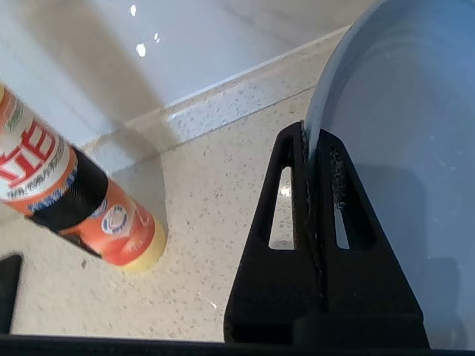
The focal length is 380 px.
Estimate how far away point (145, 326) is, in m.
0.309
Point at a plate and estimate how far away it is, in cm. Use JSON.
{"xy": [447, 160], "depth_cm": 19.1}
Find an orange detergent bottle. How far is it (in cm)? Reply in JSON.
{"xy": [33, 172], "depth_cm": 22.7}
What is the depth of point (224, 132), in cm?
42.6
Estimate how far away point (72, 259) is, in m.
0.380
